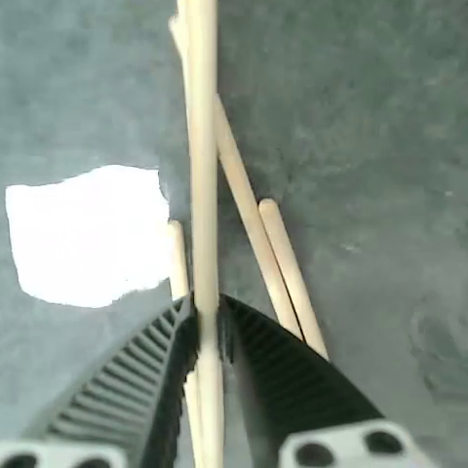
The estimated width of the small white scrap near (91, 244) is 5.1 cm.
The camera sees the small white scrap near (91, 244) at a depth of 14.1 cm.
